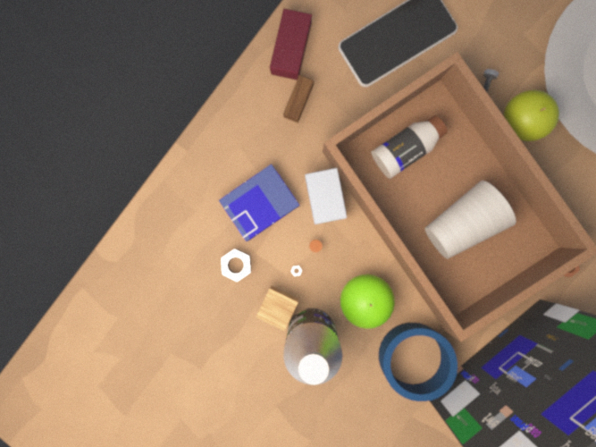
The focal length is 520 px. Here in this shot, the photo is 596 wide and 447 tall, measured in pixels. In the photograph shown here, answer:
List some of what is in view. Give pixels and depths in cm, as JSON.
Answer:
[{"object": "box", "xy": [259, 203], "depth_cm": 71.3}, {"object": "block", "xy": [277, 307], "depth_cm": 69.4}, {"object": "cup", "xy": [471, 220], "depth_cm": 66.6}]

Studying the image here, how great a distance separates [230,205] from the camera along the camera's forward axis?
71.3cm

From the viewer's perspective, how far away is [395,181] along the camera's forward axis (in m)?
0.733

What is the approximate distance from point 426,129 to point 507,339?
0.962 feet

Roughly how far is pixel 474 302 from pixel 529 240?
0.112 metres

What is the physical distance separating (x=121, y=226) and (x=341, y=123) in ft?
1.140

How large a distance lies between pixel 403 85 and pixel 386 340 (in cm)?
35.2

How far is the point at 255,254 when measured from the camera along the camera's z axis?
73.8cm

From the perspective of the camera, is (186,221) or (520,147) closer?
(520,147)

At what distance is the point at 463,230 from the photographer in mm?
667

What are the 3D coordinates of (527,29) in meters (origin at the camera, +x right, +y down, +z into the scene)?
(0.315, -0.266, 0.737)

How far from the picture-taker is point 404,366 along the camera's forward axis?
0.731 m

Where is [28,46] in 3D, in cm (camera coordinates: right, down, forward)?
(-75.2, -49.5, 141.4)

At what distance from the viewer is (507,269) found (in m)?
0.728

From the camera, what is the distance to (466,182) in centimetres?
73.1

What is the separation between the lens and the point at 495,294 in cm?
70.8

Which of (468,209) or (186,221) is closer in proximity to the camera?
(468,209)
